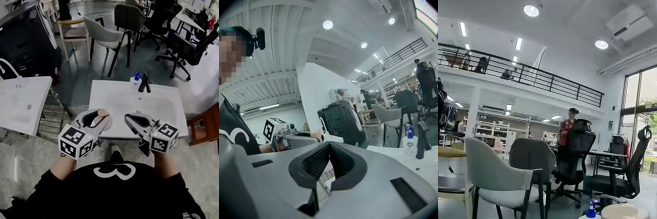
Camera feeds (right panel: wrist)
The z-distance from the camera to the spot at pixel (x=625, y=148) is 9.2 ft.
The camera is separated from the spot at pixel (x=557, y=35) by 22.4 ft.
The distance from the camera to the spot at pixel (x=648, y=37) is 16.0 ft.
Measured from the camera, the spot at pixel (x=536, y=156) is 4.6 ft away.
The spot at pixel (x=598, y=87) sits 24.2 ft from the camera.
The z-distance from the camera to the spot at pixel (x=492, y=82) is 19.8 ft.
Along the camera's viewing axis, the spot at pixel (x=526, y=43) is 22.6 ft out.
